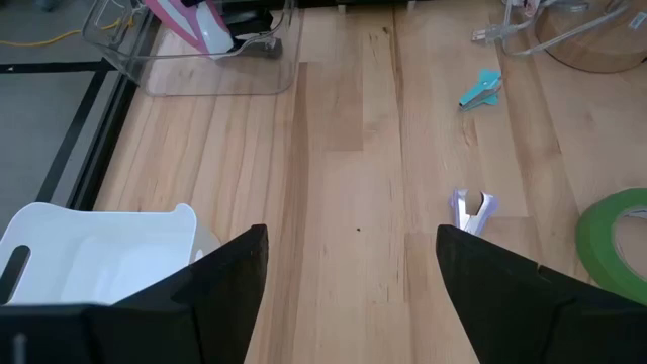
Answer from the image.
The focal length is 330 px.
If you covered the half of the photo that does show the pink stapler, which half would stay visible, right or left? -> Right.
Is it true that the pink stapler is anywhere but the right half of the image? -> Yes.
